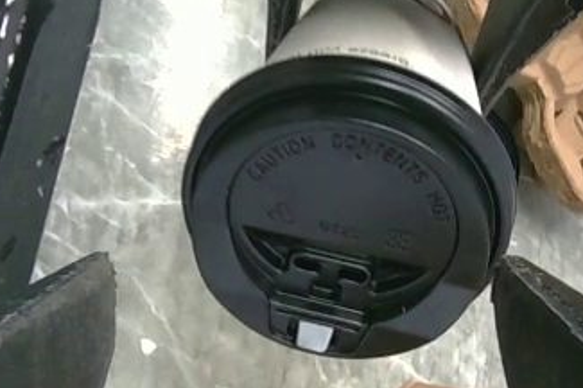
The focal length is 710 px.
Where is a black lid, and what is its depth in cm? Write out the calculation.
Pixel: (348, 191)
Endpoints: (187, 168), (504, 247)
Size in pixels = √((504 - 187)² + (247 - 168)²) = 327 px
Real size ≈ 8.2 cm
Distance from the camera = focal length × real size / size in pixels = 710 × 8.2 / 327 = 17.8 cm
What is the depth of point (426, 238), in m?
0.176
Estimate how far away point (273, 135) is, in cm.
16.6
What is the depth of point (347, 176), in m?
0.169
